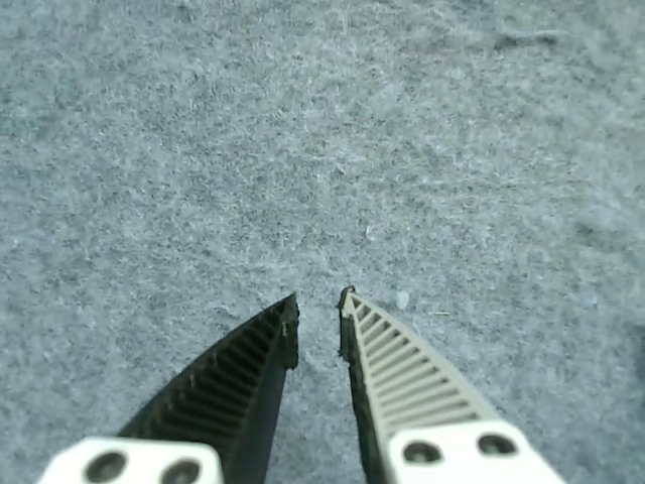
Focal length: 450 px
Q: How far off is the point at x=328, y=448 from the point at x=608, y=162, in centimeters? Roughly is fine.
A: approximately 13 centimeters
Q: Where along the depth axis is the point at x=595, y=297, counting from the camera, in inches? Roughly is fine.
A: approximately 6 inches
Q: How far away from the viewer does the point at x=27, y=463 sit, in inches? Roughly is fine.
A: approximately 7 inches
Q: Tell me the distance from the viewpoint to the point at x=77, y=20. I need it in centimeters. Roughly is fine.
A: approximately 17 centimeters
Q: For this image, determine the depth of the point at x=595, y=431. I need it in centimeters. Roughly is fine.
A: approximately 15 centimeters
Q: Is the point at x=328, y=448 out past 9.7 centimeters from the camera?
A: yes
